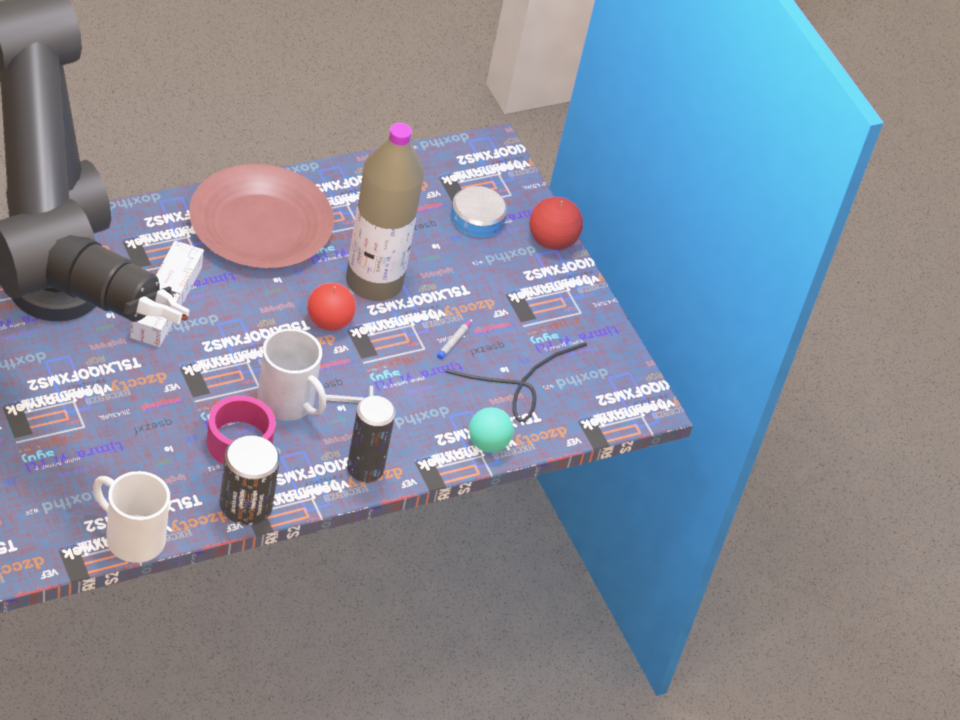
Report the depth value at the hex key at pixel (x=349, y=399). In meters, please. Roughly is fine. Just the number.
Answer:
3.5
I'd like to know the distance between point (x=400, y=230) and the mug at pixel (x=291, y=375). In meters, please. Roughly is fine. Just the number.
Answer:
0.3
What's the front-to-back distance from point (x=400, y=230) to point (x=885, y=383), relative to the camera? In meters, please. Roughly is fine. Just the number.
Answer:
1.2
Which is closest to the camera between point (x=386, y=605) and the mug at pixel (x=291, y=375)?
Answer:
mug at pixel (x=291, y=375)
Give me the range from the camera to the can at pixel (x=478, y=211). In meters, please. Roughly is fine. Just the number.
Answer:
3.7
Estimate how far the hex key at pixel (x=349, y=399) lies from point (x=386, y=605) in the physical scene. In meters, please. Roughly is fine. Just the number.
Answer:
0.8
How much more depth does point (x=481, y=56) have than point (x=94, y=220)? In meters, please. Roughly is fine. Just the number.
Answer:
1.8
